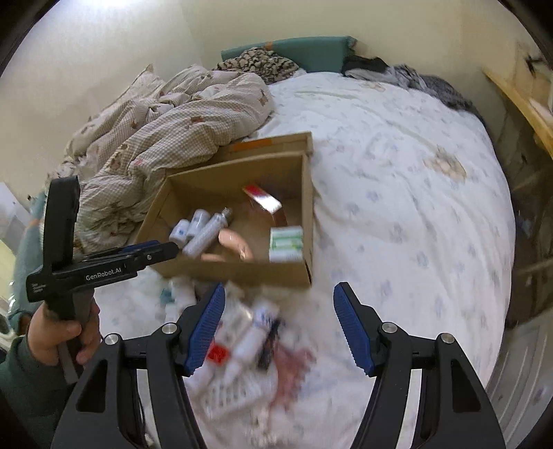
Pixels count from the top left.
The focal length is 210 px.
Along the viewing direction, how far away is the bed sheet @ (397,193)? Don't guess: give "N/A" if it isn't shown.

Approximately 345 mm

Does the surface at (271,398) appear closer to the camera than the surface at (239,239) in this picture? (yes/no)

Yes

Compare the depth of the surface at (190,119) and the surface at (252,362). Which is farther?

The surface at (190,119)

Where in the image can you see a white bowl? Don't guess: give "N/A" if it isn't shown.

N/A

